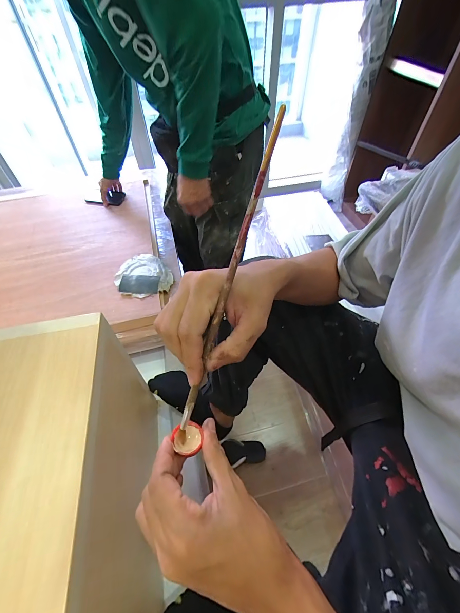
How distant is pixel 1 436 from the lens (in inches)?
13.24

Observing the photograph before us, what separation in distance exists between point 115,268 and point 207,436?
77.2cm

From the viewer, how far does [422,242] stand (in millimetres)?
286

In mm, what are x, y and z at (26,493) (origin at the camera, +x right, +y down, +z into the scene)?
(-225, 207, 301)

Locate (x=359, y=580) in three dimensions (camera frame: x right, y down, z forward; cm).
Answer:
(13.4, 28.4, 28.1)

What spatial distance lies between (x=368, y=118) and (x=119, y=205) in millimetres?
1634

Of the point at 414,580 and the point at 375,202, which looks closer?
the point at 414,580

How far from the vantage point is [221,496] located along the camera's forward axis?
0.221m

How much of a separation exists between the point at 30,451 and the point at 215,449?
0.242 m

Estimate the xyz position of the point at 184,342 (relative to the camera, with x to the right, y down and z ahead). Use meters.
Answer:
(-0.037, 0.030, 0.223)

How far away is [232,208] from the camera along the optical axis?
0.837m

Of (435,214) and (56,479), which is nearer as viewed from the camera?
(435,214)

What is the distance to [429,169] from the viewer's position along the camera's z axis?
28.7 cm

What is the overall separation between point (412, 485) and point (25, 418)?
486 mm

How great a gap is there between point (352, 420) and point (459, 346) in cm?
22.6

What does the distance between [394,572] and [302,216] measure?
1.090 m

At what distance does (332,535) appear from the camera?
2.885ft

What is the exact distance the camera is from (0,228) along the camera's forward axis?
41.71 inches

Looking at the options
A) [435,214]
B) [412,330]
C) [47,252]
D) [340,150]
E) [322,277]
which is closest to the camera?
[435,214]

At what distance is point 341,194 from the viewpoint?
6.597 feet

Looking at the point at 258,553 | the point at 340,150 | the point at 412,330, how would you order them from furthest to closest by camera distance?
the point at 340,150 → the point at 412,330 → the point at 258,553

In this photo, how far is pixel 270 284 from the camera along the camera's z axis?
279 mm

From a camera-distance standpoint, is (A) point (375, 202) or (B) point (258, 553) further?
(A) point (375, 202)
